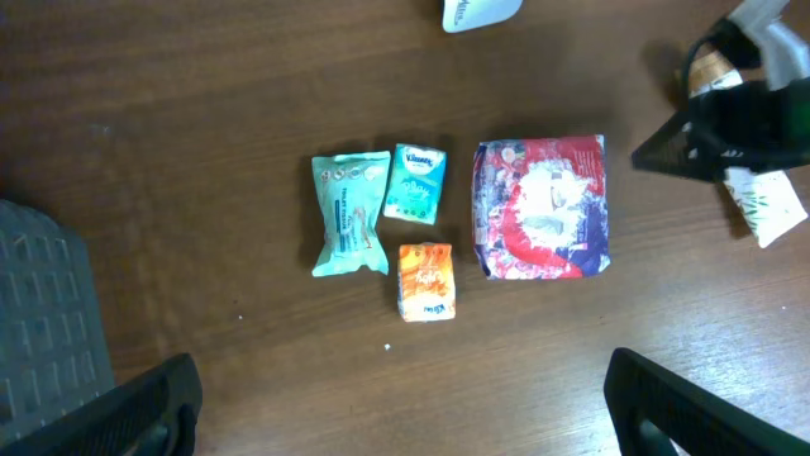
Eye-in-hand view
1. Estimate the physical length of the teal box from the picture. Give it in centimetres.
I'd guess 7.4cm.
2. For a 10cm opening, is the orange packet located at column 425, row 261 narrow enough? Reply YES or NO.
YES.
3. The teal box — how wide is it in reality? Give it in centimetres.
About 4.9cm across.
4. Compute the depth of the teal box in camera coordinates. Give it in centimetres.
It's roughly 41.3cm from the lens.
